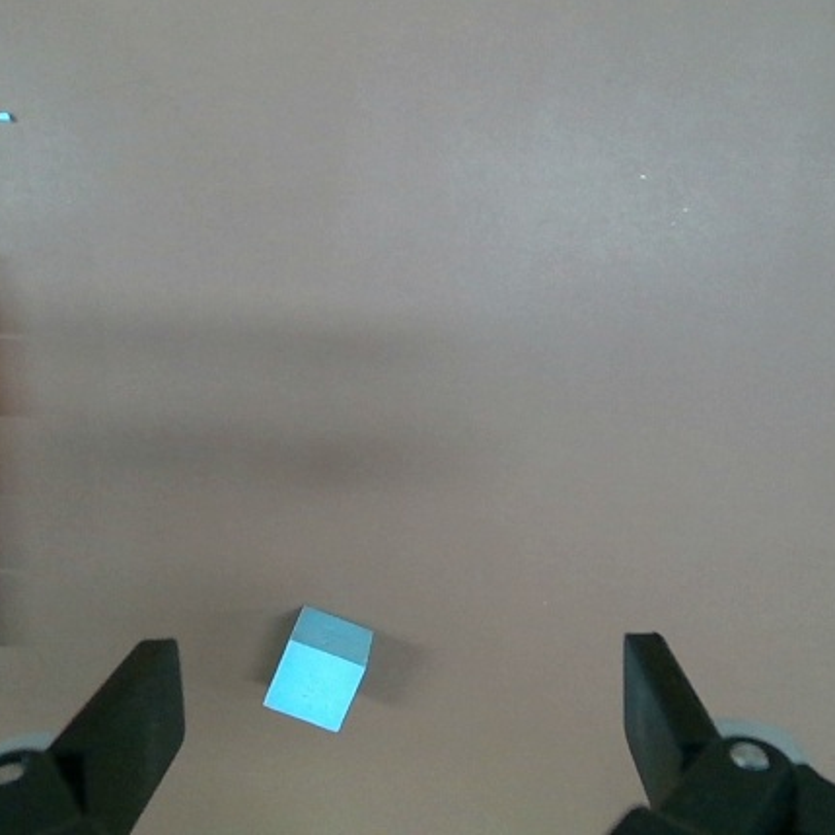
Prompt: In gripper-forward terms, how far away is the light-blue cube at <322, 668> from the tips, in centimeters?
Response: I'd say 37.8 centimeters.

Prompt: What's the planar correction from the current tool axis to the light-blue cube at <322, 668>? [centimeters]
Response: You'd move 8.4 centimeters left and 20.8 centimeters down.

